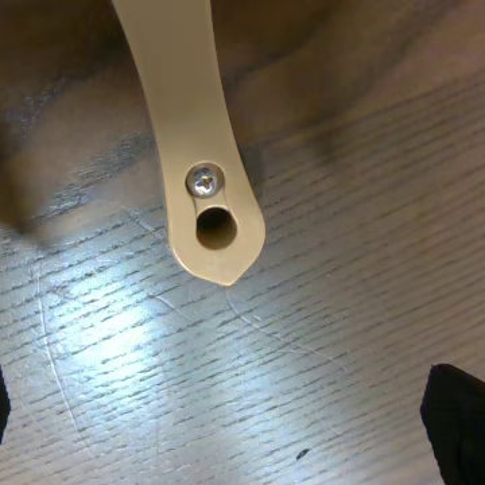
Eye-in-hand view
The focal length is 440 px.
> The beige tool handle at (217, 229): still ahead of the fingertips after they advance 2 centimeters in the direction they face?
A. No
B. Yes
B
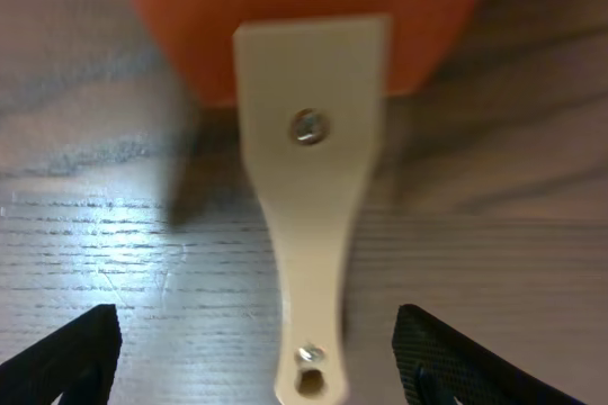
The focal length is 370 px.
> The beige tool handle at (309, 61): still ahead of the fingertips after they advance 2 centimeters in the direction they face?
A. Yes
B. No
B
